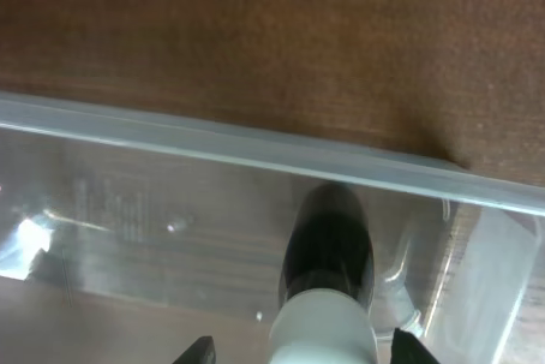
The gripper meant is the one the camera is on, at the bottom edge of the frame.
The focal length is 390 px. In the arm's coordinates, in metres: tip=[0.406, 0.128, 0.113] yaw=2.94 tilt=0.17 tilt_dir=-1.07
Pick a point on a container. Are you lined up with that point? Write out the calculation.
Container: at (101, 215)
Going straight down, the gripper lands at: (313, 214)
Error right in the picture ≈ -0.123 m
Error up in the picture ≈ -0.007 m
Picture right, in the arm's axes = (cos(yaw), sin(yaw)) = (cos(2.94), sin(2.94)) = (-0.980, 0.200)
Picture up, in the arm's axes = (-sin(yaw), cos(yaw)) = (-0.200, -0.980)
Move = error right × picture right + error up × picture up = -0.123 × (-0.980, 0.200) + (-0.007) × (-0.200, -0.980) = (0.122, -0.018) m
Target = tip + move = (0.406, 0.128) + (0.122, -0.018) = (0.528, 0.110) m
Length of the move = √(0.122² + (-0.018)²) = 0.123 m
Lined up (within 0.02 m)? 0.123 ≥ 0.02, so no
